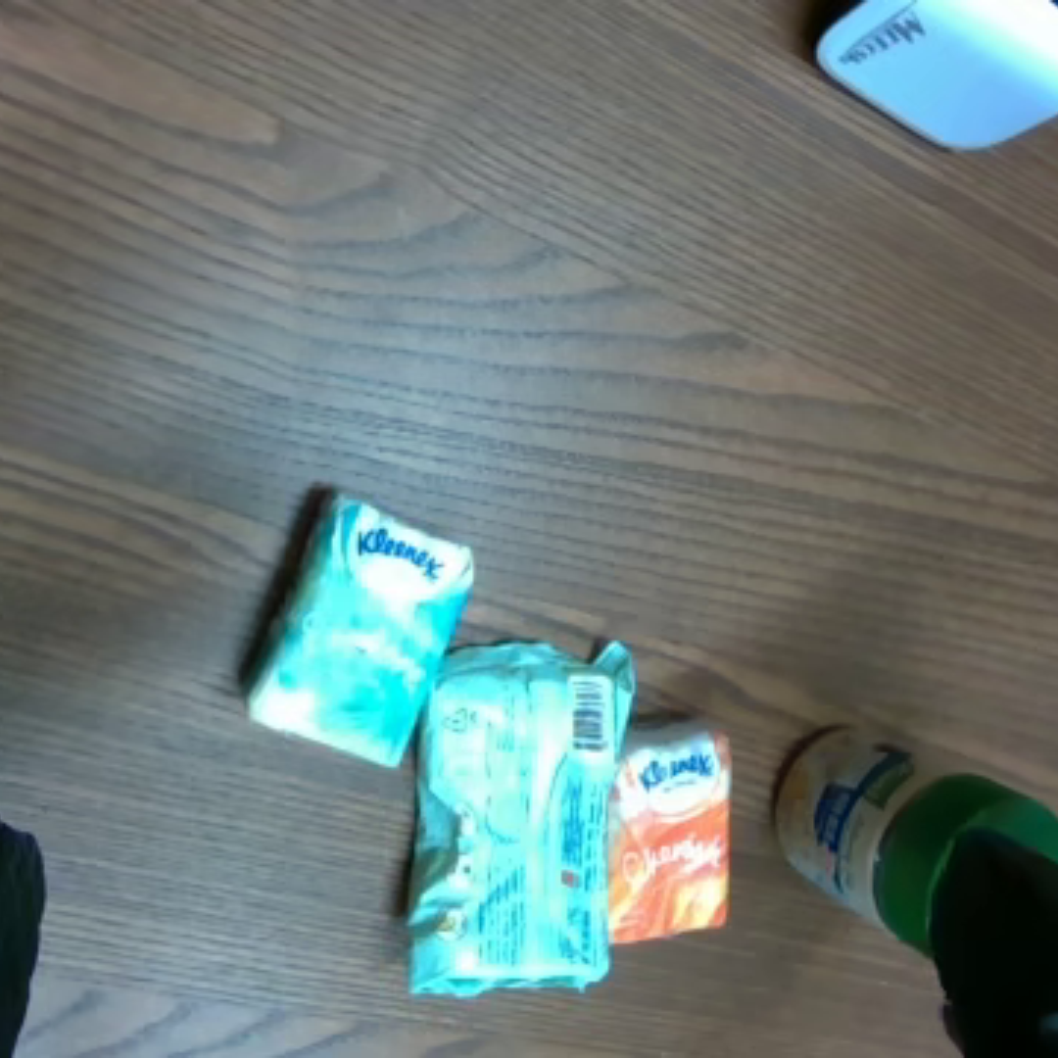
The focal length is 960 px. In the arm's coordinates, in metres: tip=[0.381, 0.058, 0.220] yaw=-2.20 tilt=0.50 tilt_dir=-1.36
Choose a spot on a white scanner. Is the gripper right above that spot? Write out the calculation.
White scanner: at (974, 69)
Going straight down, the gripper lands at: (232, 568)
Offset right in the picture: about 0.251 m
Offset up in the picture: about 0.174 m
Picture right, in the arm's axes = (cos(yaw), sin(yaw)) = (cos(-2.20), sin(-2.20)) = (-0.589, -0.808)
Picture up, in the arm's axes = (-sin(yaw), cos(yaw)) = (0.808, -0.589)
Move = offset right * picture right + offset up * picture up = 0.251 * (-0.589, -0.808) + 0.174 * (0.808, -0.589) = (-0.007, -0.305) m
New position = tip + move = (0.381, 0.058) + (-0.007, -0.305) = (0.374, -0.247) m
Distance to move = sqrt((-0.007)^2 + (-0.305)^2) = 0.305 m
Lined up (within 0.02 m)? 0.305 >= 0.02, so no
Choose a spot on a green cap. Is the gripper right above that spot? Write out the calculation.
Green cap: at (965, 803)
Going straight down, the gripper lands at: (232, 568)
Offset right in the picture: about 0.222 m
Offset up in the picture: about -0.074 m
Picture right, in the arm's axes = (cos(yaw), sin(yaw)) = (cos(-2.20), sin(-2.20)) = (-0.589, -0.808)
Picture up, in the arm's axes = (-sin(yaw), cos(yaw)) = (0.808, -0.589)
Move = offset right * picture right + offset up * picture up = 0.222 * (-0.589, -0.808) + (-0.074) * (0.808, -0.589) = (-0.191, -0.136) m
New position = tip + move = (0.381, 0.058) + (-0.191, -0.136) = (0.190, -0.078) m
Distance to move = sqrt((-0.191)^2 + (-0.136)^2) = 0.234 m
Lined up (within 0.02 m)? 0.234 >= 0.02, so no
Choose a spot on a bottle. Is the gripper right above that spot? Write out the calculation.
Bottle: at (874, 812)
Going straight down, the gripper lands at: (232, 568)
Offset right in the picture: about 0.211 m
Offset up in the picture: about -0.085 m
Picture right, in the arm's axes = (cos(yaw), sin(yaw)) = (cos(-2.20), sin(-2.20)) = (-0.589, -0.808)
Picture up, in the arm's axes = (-sin(yaw), cos(yaw)) = (0.808, -0.589)
Move = offset right * picture right + offset up * picture up = 0.211 * (-0.589, -0.808) + (-0.085) * (0.808, -0.589) = (-0.193, -0.120) m
New position = tip + move = (0.381, 0.058) + (-0.193, -0.120) = (0.188, -0.062) m
Distance to move = sqrt((-0.193)^2 + (-0.120)^2) = 0.227 m
Lined up (within 0.02 m)? 0.227 >= 0.02, so no
